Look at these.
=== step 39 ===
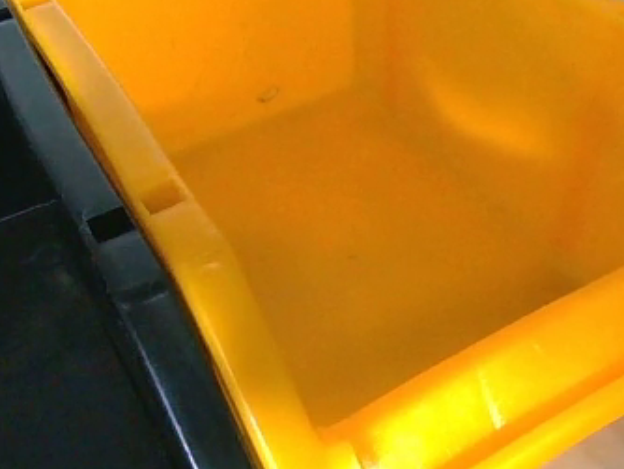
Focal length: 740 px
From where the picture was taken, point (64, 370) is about 0.202 metres away.
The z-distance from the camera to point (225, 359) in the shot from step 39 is 0.115 metres.
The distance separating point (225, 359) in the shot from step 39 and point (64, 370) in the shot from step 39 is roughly 0.104 metres.
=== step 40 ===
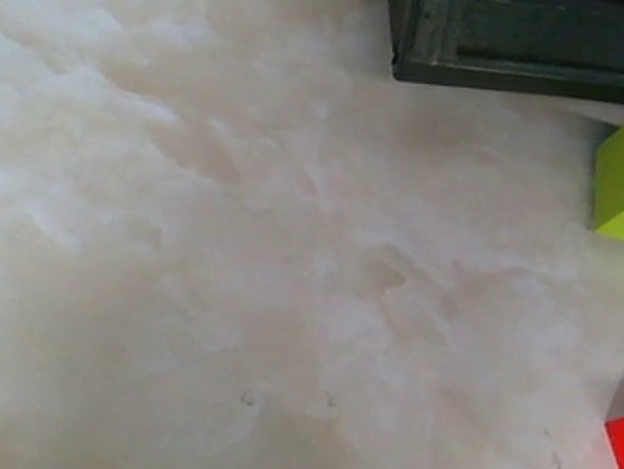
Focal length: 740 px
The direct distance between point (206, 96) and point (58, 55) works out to 0.043 metres.
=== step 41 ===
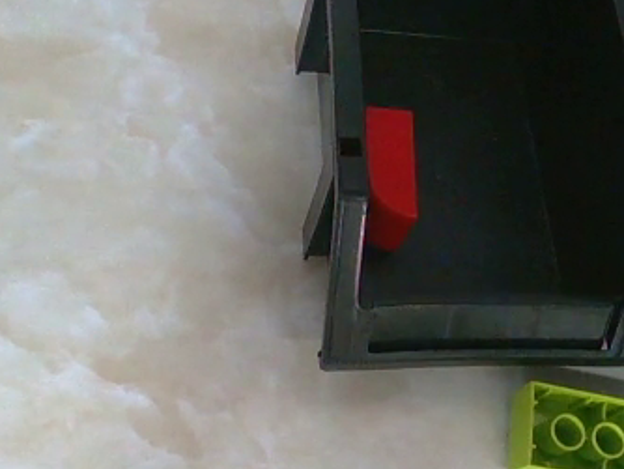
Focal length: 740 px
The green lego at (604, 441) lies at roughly 0.268 metres from the camera.
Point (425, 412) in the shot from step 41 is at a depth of 0.276 metres.
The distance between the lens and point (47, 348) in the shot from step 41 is 0.265 metres.
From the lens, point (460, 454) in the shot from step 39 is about 0.131 metres away.
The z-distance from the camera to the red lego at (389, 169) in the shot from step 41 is 0.281 metres.
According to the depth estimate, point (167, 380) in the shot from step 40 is 0.185 metres from the camera.
